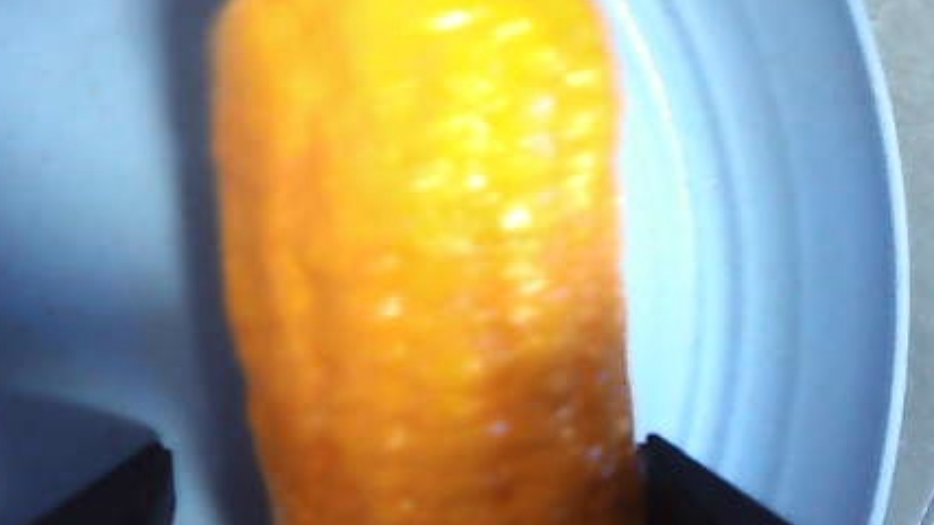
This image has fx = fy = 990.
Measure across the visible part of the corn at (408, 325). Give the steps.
Physical size ≈ 4.6 cm
Edges: (232, 335), (623, 315)
Apparent size = sqrt((623 - 232)^2 + (335 - 315)^2) = 392 px
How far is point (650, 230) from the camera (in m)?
0.18
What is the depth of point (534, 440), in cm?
10.6
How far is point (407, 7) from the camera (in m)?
0.10
